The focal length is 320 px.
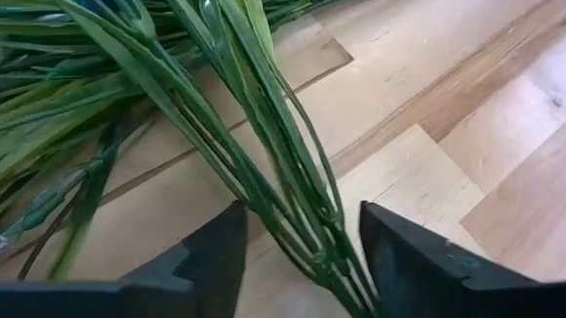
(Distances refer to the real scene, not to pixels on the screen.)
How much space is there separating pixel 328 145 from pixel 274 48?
0.188 feet

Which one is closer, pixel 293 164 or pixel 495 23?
pixel 293 164

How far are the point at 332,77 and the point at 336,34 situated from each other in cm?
2.8

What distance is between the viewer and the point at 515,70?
172 millimetres

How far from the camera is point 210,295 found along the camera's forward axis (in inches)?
2.52

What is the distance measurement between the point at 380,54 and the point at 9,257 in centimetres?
17.7

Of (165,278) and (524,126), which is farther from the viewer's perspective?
(524,126)

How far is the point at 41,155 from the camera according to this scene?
0.352ft

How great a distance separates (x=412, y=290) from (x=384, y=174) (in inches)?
2.72

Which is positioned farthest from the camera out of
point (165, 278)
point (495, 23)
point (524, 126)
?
point (495, 23)

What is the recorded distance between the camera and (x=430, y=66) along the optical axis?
0.165 meters

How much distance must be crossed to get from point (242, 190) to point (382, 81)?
89mm

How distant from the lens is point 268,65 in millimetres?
110

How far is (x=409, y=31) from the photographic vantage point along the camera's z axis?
0.174 meters

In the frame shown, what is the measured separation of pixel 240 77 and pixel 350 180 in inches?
2.42

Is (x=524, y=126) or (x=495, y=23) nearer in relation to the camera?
(x=524, y=126)

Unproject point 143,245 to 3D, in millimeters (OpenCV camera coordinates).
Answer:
(-50, 31, 112)

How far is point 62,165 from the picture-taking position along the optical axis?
11.5 cm

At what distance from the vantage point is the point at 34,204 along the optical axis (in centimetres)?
10.6

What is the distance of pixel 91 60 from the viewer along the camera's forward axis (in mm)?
114

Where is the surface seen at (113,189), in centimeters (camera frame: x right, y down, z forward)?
(-6.4, 1.2, 11.8)

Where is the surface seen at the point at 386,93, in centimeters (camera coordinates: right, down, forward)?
(5.0, -3.2, 15.5)

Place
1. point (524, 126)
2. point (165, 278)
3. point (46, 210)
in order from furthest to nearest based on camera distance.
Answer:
1. point (524, 126)
2. point (46, 210)
3. point (165, 278)
